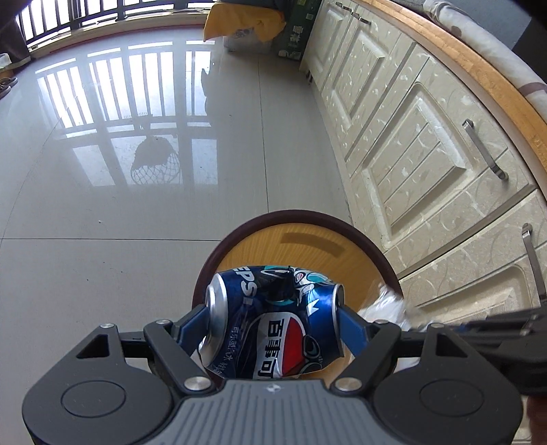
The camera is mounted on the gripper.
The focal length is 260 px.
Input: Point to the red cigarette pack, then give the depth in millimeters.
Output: I can't find the red cigarette pack in this picture.
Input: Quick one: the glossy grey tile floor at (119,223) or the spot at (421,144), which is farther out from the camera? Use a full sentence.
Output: From the camera's viewpoint, the farther of the spot at (421,144) and the glossy grey tile floor at (119,223) is the glossy grey tile floor at (119,223).
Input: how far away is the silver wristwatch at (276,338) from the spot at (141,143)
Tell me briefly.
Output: The camera can't see the silver wristwatch from here.
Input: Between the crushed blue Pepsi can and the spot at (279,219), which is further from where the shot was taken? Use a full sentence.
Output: Between the spot at (279,219) and the crushed blue Pepsi can, the object deeper in the scene is the spot at (279,219).
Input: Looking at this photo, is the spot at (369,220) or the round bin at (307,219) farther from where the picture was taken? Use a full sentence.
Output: Of the spot at (369,220) and the round bin at (307,219), the one with the larger depth is the spot at (369,220).
